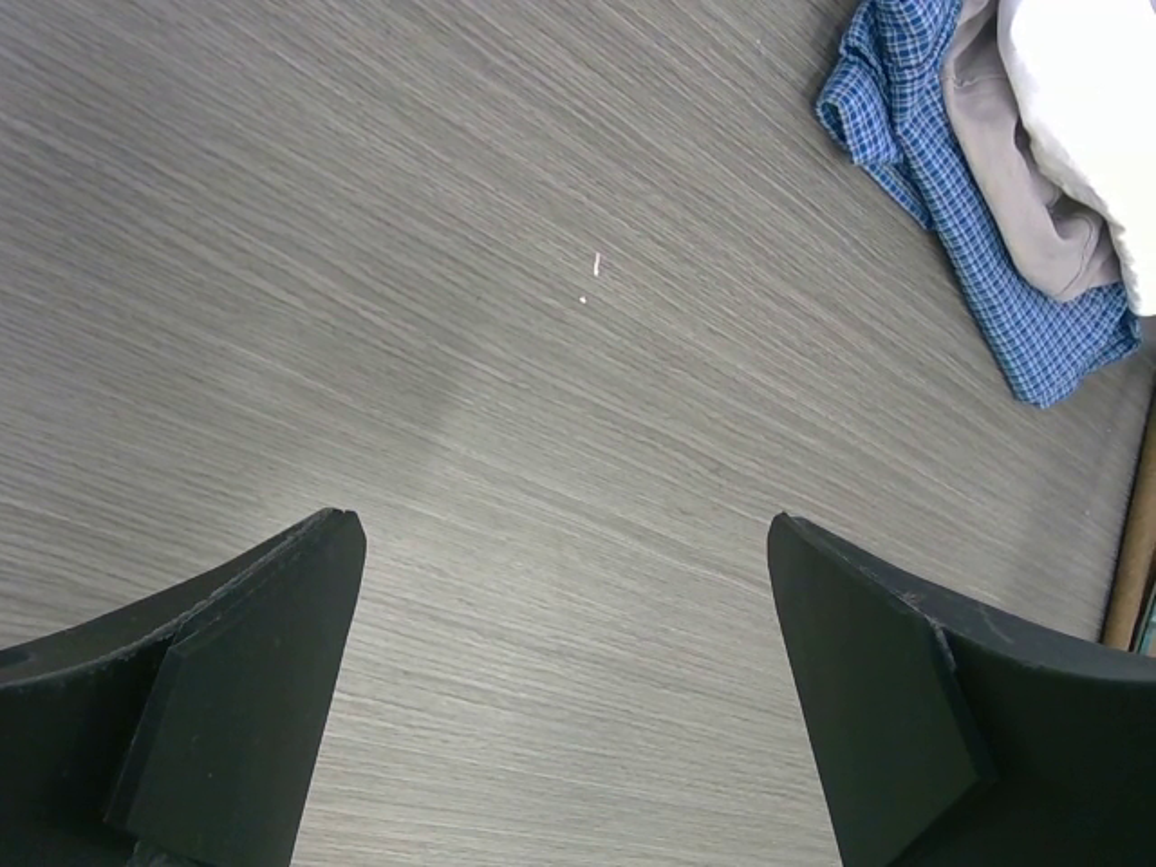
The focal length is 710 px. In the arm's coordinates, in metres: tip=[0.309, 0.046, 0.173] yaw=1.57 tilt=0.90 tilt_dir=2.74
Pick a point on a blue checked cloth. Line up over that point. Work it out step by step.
Blue checked cloth: pixel (880, 100)
Spot straight below the gripper: (397, 458)
Offset right in the picture ~ 0.240 m
Offset up in the picture ~ 0.175 m
Picture right, in the arm's axes = (cos(yaw), sin(yaw)) = (cos(1.57), sin(1.57)) = (0.001, 1.000)
Picture up, in the arm's axes = (-sin(yaw), cos(yaw)) = (-1.000, 0.001)
Move = offset right * picture right + offset up * picture up = 0.240 * (0.001, 1.000) + 0.175 * (-1.000, 0.001) = (-0.175, 0.240) m
Target = tip + move = (0.309, 0.046) + (-0.175, 0.240) = (0.134, 0.286) m
Distance to move = sqrt((-0.175)**2 + 0.240**2) = 0.297 m
Lined up before the move (within 0.02 m)? 0.297 >= 0.02, so no
